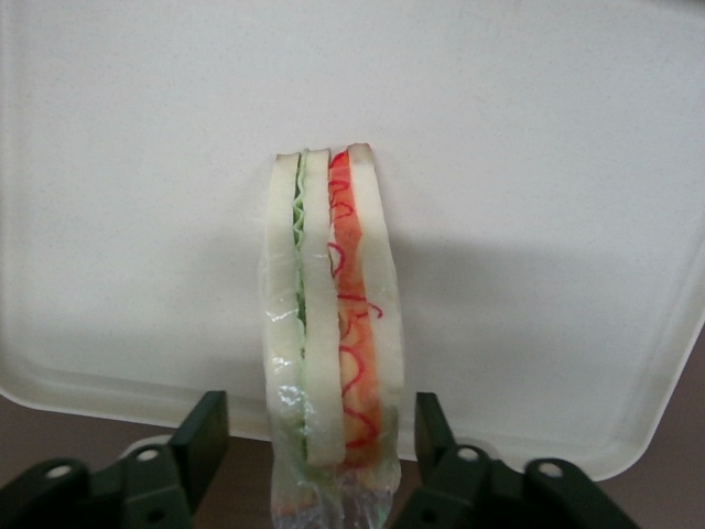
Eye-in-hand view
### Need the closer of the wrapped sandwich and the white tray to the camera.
wrapped sandwich

